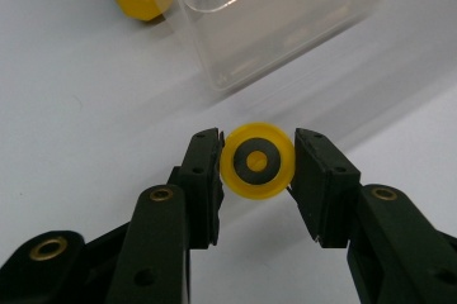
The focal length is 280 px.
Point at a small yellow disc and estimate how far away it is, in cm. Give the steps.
Location: (258, 152)
Edges: (257, 123), (257, 198)
Size in the image = 198 - 123 = 75 px
Real size ≈ 2.5 cm
Depth = focal length · real size / size in the image = 280 · 2.5 / 75 = 9.3 cm
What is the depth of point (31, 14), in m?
0.215
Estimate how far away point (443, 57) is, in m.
0.165
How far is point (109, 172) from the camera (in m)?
0.161
